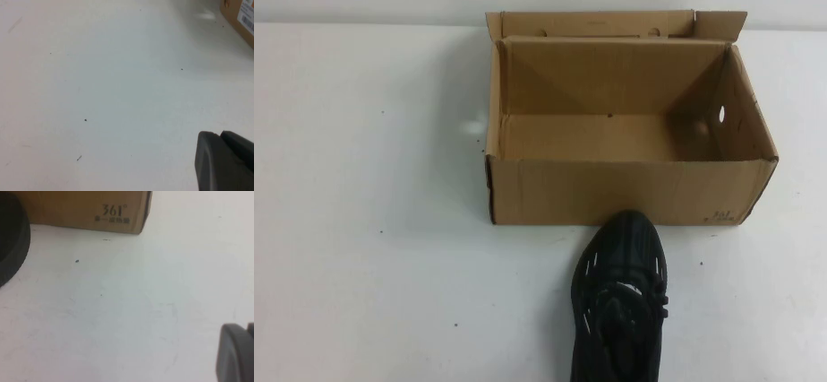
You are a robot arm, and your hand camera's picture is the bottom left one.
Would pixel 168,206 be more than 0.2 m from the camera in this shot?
yes

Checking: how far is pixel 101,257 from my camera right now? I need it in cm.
about 34.1 cm

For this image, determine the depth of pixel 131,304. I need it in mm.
about 297 mm

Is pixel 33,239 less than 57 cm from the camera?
yes

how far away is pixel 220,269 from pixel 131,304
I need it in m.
about 0.105 m

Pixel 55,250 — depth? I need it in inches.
about 13.5 in

